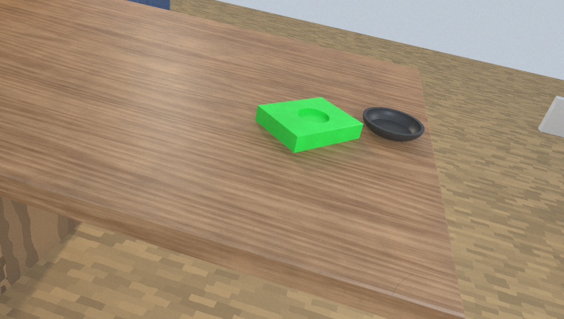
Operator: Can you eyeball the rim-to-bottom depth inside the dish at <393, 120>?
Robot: 1.4 cm
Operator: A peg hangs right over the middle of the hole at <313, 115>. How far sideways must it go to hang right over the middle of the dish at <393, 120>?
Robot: 12.7 cm
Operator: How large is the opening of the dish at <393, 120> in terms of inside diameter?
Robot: 7.9 cm
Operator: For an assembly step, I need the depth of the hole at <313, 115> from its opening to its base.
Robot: 0.6 cm
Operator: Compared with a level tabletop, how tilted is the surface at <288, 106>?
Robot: 0 degrees
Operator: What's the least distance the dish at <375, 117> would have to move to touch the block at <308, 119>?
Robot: 2.3 cm
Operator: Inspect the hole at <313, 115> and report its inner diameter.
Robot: 4.3 cm
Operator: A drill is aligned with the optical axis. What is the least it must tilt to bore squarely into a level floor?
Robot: 59 degrees
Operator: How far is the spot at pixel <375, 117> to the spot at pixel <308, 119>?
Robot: 13.0 cm
